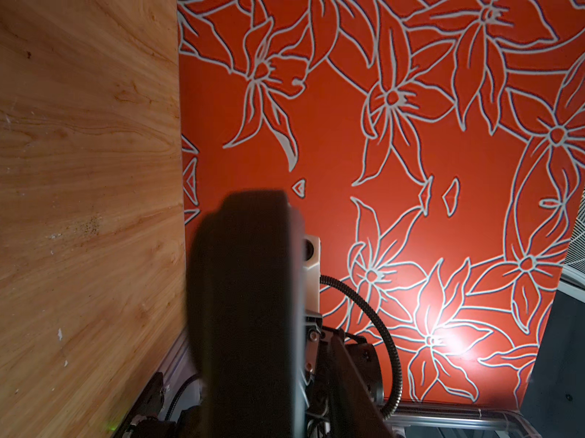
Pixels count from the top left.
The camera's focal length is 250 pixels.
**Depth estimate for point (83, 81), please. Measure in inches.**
10.2

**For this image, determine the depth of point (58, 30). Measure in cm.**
22.6

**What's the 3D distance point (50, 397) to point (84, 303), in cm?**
8.3

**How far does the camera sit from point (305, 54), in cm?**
53.2

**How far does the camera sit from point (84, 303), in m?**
0.281

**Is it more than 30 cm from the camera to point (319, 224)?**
Yes

